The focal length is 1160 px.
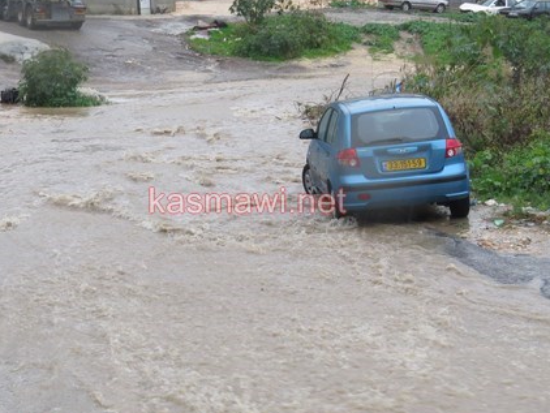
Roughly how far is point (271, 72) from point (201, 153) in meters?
20.2

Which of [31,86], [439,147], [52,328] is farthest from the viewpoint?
[31,86]

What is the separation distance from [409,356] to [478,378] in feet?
2.39

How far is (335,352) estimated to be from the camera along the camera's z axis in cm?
953

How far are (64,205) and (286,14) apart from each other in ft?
99.9

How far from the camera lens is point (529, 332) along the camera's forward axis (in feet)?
32.6

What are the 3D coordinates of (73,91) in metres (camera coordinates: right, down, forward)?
(-5.46, -3.11, 31.49)

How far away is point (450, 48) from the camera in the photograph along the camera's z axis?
2513cm

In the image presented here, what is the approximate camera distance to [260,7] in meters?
45.1

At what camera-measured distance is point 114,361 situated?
31.0 feet

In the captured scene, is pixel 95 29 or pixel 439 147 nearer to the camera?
pixel 439 147

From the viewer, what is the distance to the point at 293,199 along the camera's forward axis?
16.3 metres

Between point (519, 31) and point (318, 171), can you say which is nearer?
point (318, 171)

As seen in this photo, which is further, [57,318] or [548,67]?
[548,67]

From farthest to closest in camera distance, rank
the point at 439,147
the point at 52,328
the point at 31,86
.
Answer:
the point at 31,86
the point at 439,147
the point at 52,328

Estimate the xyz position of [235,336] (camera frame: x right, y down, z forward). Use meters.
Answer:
(-0.35, 1.14, 10.14)

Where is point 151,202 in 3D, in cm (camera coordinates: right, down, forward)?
(-175, -6, 1656)

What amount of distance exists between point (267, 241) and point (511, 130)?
5359mm

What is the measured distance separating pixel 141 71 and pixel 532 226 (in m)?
27.8

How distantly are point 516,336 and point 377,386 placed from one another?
5.76 feet

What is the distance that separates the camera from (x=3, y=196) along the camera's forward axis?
17475 millimetres

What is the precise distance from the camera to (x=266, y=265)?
1274cm

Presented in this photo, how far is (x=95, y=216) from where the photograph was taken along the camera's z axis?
617 inches
